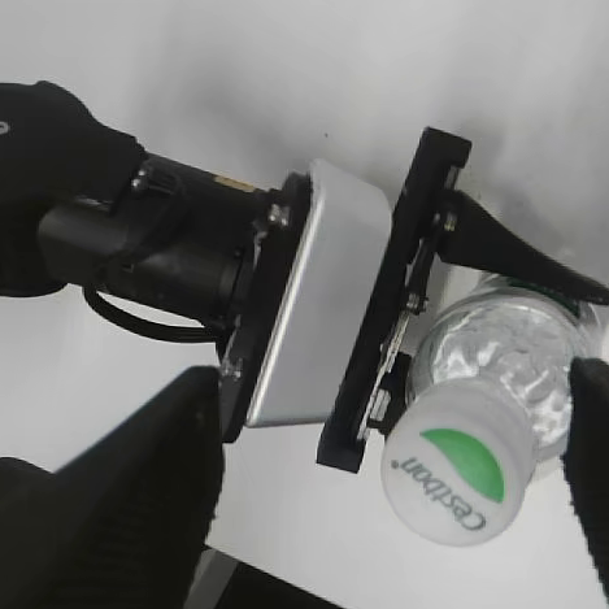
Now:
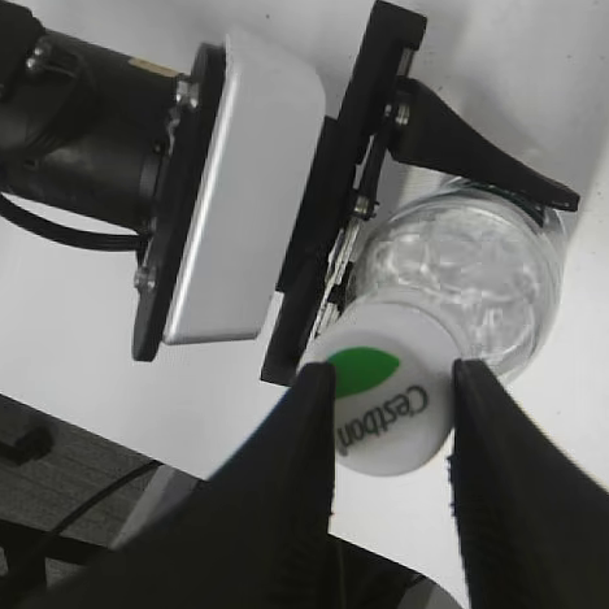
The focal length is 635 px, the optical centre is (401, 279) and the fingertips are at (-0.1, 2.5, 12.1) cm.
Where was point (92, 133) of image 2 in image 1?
[182, 241]
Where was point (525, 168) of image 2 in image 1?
[562, 268]
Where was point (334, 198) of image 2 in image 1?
[389, 295]
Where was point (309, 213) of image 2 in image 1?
[367, 309]
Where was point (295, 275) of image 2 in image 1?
[352, 365]
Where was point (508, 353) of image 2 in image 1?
[560, 435]
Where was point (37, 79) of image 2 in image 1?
[140, 196]
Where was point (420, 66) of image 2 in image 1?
[462, 179]
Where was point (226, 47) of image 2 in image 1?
[312, 176]
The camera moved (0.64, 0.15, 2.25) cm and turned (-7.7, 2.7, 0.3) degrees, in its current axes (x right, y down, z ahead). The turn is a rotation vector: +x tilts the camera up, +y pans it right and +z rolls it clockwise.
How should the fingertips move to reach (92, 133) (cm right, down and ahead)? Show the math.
Match in image 1: (182, 241)
Lens distortion: small
Corrected for the turn = (182, 241) rotated by (7.7, -2.7, -0.3) degrees = (143, 154)
Parallax in x = 143 - 92 = 51 px
Pixels from centre = 143 - 401 = -258 px
Depth = (focal length * move right - pixels from centre * move ahead) / parallax = (635 * 0.64 - (-258) * 2.25) / 51 = (406.4 - (-580.5)) / 51 = 986.9 / 51 = 19.4 cm
Right of the camera = (x - centre x) * depth / focal length = (92 - 401) * 19.4 / 635 = -9.4 cm
Down from the camera = (y - centre y) * depth / focal length = (133 - 279) * 19.4 / 635 = -4.5 cm
From the fingertips = (right, down, depth) - fingertips = (-9.4, -4.5, 19.4) - (-0.1, 2.5, 12.1) = (-9.3, -7.0, 7.3) cm
Between the fingers? no
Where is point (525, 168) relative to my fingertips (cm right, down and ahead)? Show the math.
Match in image 1: (562, 268)
Lens distortion: small
Corrected for the turn = (562, 268) rotated by (7.7, -2.7, -0.3) degrees = (532, 182)
Parallax in y = 182 - 168 = 14 px
Pixels from centre = 182 - 279 = -97 px
Depth = (focal length * move down - pixels from centre * move ahead) / parallax = (635 * 0.15 - (-97) * 2.25) / 14 = (95.25 - (-218.25)) / 14 = 313.5 / 14 = 22.4 cm
Right of the camera = (x - centre x) * depth / focal length = (525 - 401) * 22.4 / 635 = 4.4 cm
Down from the camera = (y - centre y) * depth / focal length = (168 - 279) * 22.4 / 635 = -3.9 cm
From the fingertips = (right, down, depth) - fingertips = (4.4, -3.9, 22.4) - (-0.1, 2.5, 12.1) = (4.5, -6.4, 10.3) cm
Between the fingers? no
